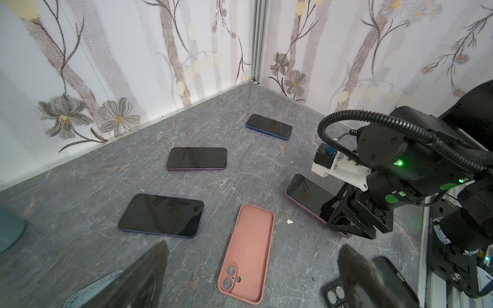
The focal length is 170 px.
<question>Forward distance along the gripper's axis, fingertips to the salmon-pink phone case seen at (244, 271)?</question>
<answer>115 mm</answer>
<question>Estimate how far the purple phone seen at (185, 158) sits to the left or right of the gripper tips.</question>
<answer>left by 165 mm</answer>
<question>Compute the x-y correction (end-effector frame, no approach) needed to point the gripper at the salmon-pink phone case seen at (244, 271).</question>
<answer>left by 12 mm, down by 213 mm</answer>
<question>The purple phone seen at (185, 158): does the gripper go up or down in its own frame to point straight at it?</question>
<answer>down</answer>
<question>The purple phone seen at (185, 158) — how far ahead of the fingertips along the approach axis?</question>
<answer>326 mm</answer>
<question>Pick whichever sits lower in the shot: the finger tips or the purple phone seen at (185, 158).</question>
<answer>the finger tips</answer>
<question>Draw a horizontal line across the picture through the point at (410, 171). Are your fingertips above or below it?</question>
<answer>below</answer>
